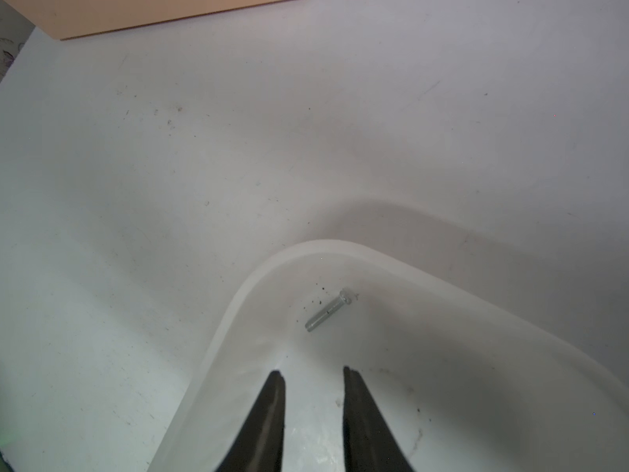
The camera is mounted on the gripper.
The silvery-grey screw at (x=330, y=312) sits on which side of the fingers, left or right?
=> right
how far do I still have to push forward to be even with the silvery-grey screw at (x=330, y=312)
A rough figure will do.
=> 0.07 m
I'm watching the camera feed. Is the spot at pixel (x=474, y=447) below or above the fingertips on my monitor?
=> below
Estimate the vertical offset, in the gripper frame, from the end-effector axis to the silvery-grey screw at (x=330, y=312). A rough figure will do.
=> down 0.03 m
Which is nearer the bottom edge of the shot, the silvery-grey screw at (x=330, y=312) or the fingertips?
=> the fingertips
